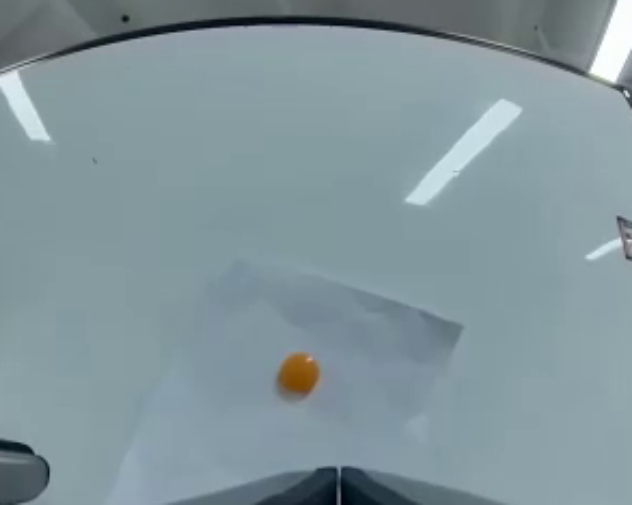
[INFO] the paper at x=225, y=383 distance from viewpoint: 24.1 cm
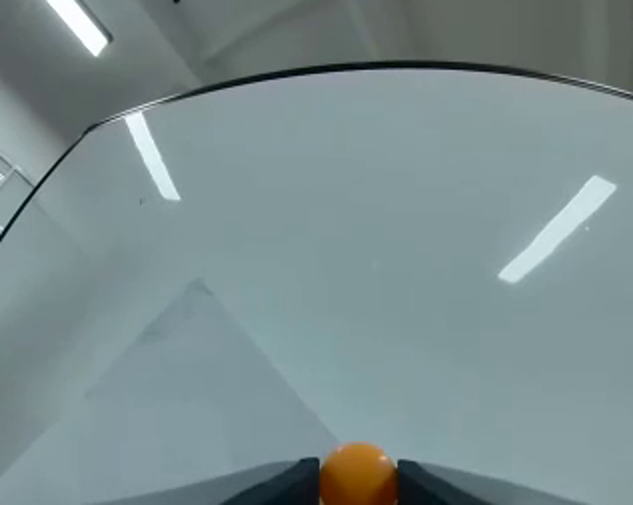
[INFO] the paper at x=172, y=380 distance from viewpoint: 16.9 cm
